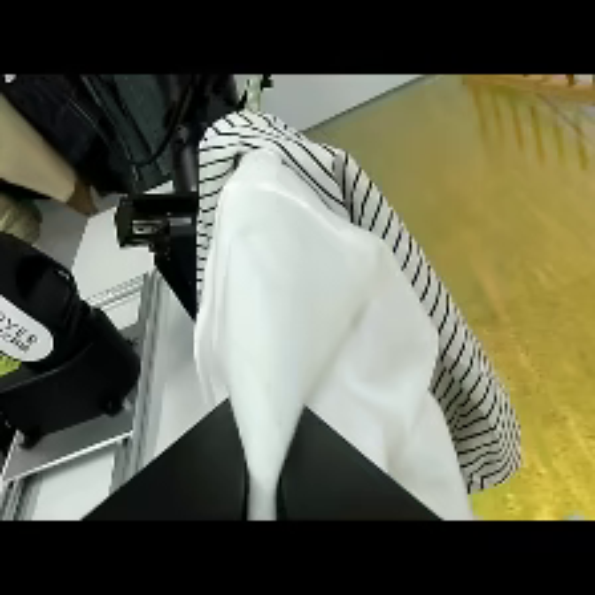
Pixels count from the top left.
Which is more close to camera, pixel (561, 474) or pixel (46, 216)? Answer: pixel (561, 474)
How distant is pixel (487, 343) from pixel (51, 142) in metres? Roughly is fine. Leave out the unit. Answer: 1.0
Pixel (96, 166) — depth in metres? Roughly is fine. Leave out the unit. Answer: 1.2
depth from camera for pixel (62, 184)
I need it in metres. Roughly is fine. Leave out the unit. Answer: 1.2
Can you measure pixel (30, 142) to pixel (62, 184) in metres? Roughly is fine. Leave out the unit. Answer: 0.1
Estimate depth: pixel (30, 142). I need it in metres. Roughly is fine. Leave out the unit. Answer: 1.2
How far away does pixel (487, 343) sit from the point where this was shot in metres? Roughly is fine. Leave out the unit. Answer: 0.5
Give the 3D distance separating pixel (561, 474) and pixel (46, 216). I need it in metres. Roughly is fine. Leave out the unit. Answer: 1.2
